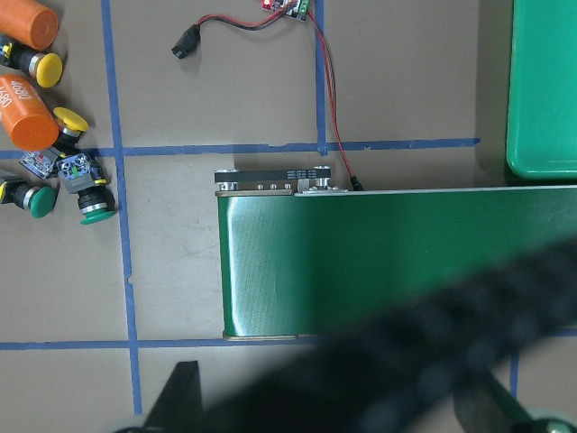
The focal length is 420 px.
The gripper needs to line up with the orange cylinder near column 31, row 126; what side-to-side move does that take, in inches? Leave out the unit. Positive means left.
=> 11.1
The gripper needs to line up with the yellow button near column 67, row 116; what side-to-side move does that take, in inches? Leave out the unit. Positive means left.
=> 10.4
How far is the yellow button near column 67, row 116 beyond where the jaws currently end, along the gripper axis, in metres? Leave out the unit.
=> 0.318
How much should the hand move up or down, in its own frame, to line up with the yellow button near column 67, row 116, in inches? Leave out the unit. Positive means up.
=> 5.3
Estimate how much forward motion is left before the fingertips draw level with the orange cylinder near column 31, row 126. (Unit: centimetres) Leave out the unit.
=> 28.0
